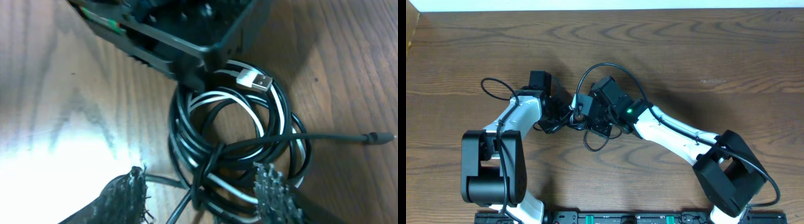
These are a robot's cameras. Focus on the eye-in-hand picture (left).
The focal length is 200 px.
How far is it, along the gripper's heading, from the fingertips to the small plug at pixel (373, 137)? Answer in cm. 7.5cm
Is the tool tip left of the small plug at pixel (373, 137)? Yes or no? yes
